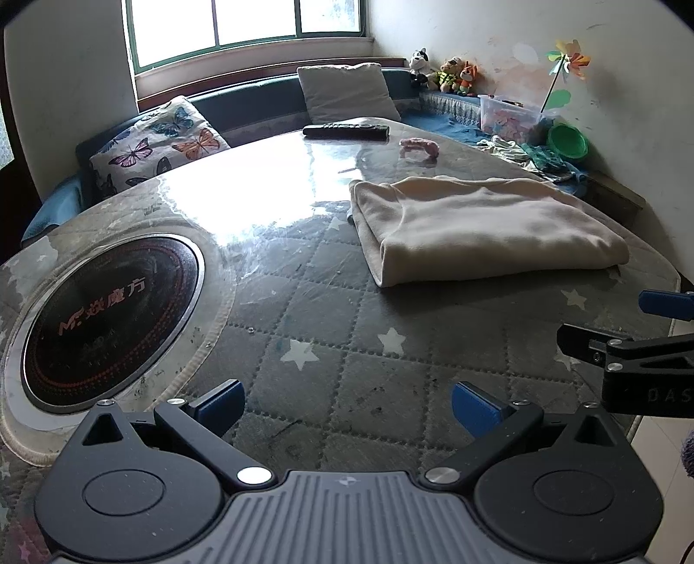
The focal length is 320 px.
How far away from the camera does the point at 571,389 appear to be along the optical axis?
6.72 inches

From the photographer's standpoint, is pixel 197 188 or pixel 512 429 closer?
pixel 512 429

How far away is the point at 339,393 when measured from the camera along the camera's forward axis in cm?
18.4

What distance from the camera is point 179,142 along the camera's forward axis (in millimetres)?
1240

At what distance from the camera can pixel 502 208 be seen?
29.7 centimetres

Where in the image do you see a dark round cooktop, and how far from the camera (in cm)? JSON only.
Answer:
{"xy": [108, 316], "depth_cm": 23.9}

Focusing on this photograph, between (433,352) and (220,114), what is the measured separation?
73.59 inches

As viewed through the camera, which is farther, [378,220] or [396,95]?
[396,95]

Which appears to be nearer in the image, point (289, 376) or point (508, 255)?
point (289, 376)

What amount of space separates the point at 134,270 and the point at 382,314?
0.264 meters

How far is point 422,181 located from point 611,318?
9.21 inches

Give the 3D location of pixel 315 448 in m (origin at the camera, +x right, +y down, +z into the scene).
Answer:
(-0.018, 0.077, 0.160)

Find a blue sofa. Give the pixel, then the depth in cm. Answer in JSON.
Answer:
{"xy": [269, 90], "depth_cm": 156.1}

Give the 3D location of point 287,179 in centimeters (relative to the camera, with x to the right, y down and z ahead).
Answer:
(-8.3, -16.9, 40.6)

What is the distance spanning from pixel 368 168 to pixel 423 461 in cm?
38.7

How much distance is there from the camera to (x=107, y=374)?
0.194 meters

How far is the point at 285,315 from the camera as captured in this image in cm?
22.9

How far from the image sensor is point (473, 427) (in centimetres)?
11.0

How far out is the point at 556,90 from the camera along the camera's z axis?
115.3 cm
